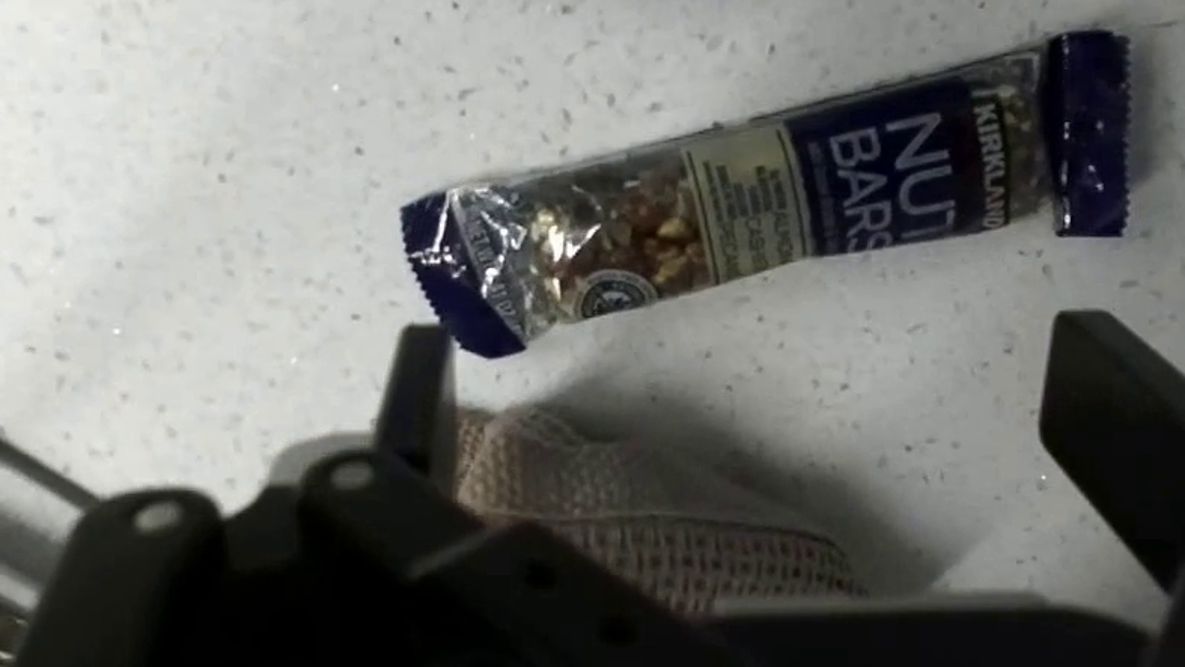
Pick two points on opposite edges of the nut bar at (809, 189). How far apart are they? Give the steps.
True span ~ 16.2 cm
Opposite edges: (413, 267), (1127, 127)
Apparent span = sqrt((1127 - 413)**2 + (267 - 127)**2) = 728 px
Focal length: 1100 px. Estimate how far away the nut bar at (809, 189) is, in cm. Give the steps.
Depth = focal length * true span / apparent span = 1100 * 16.2 / 728 = 24.5 cm
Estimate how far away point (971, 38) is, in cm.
24.7
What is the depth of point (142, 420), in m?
0.281
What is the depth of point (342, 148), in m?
0.254
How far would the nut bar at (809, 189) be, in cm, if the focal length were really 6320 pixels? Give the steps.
Depth = focal length * true span / apparent span = 6320 * 16.2 / 728 = 140.6 cm
